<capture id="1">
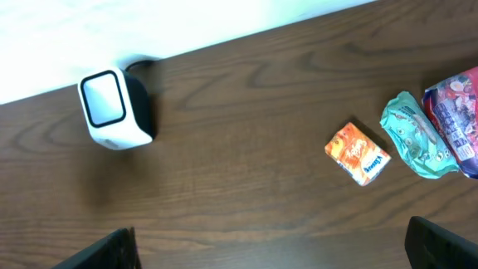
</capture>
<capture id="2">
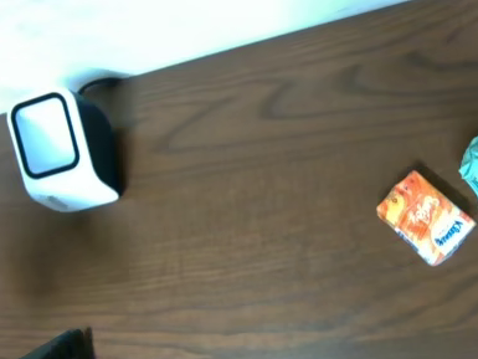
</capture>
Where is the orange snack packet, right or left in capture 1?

Right

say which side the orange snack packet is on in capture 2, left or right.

Right

